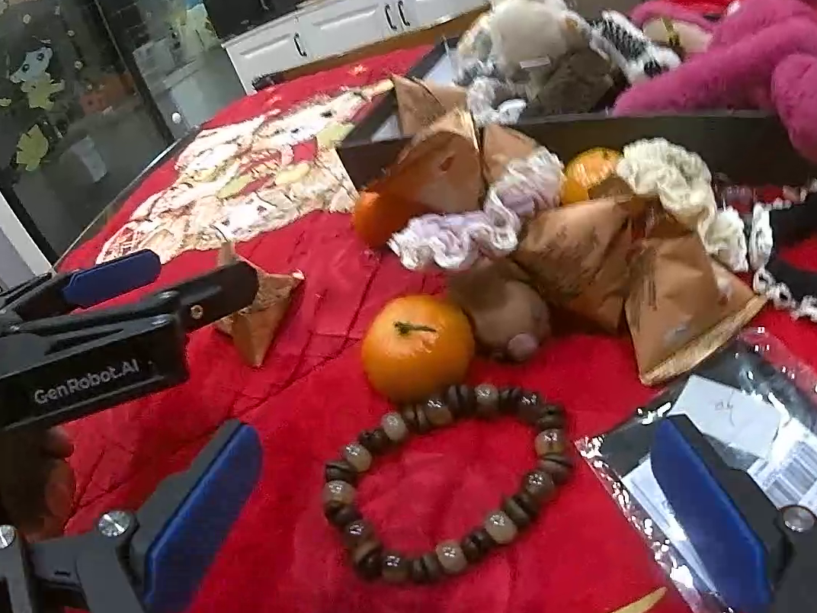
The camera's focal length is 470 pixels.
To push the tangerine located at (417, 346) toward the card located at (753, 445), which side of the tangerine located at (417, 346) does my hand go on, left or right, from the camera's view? Left
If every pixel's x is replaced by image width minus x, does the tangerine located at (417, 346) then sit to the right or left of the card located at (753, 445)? Right
